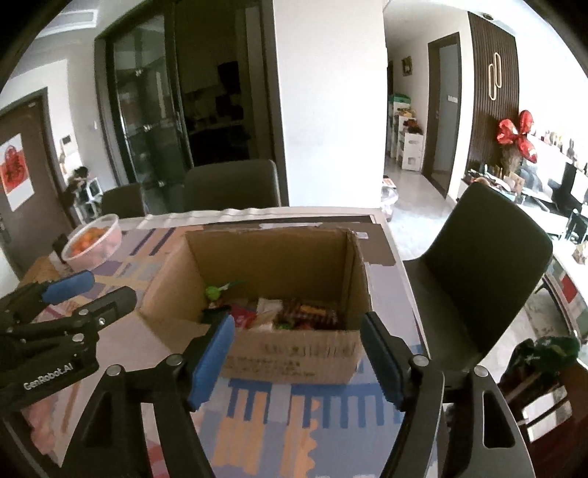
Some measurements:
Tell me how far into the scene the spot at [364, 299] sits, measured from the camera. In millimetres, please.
201 mm or so.
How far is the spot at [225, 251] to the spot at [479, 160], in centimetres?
Approximately 257.0 cm.
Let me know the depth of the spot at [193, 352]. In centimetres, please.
Maybe 8.0 cm.
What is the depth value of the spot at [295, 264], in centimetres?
Looks like 31.4 cm.
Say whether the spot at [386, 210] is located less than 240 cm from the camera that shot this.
Yes
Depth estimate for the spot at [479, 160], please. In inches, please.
Maybe 64.2 in.
